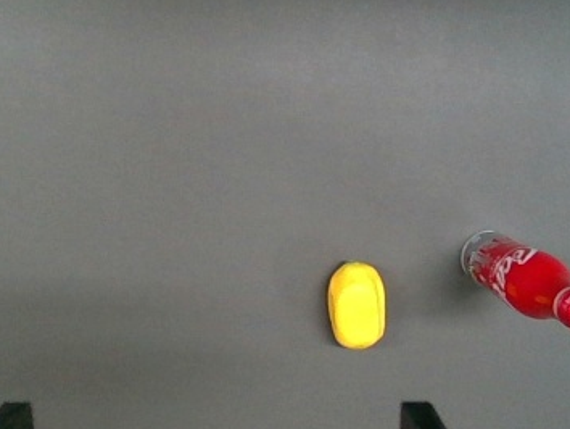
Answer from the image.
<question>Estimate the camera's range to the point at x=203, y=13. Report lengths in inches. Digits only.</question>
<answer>21.6</answer>
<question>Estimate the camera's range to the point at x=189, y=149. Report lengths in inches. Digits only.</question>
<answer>22.2</answer>
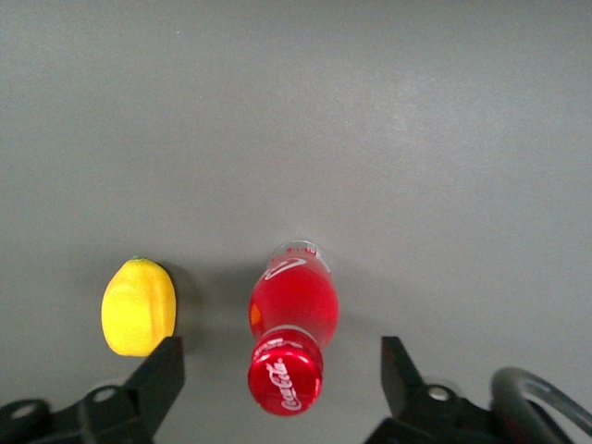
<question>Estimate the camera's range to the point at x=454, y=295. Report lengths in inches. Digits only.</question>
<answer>11.8</answer>
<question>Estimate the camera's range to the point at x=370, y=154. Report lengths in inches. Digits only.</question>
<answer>11.5</answer>
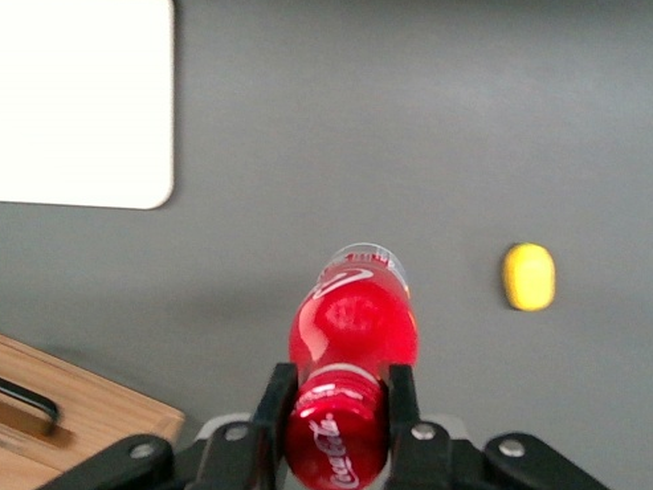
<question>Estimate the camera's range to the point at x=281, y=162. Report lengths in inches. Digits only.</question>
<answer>23.9</answer>
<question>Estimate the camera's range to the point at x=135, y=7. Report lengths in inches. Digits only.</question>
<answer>23.1</answer>
